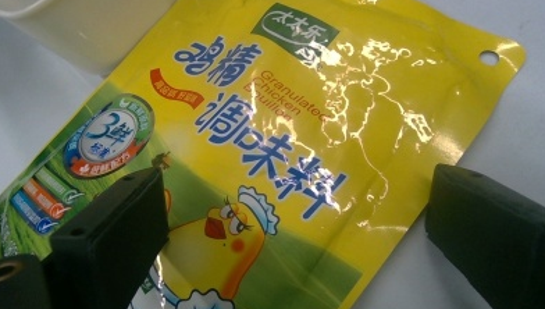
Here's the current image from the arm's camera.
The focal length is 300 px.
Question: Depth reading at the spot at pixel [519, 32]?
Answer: 11.5 cm

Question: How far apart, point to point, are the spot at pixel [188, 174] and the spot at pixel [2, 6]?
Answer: 10.8 cm

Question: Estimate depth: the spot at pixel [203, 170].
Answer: 10.5 cm

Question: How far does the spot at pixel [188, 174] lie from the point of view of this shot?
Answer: 10.5 cm

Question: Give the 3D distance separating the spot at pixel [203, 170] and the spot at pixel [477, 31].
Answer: 11.6 cm

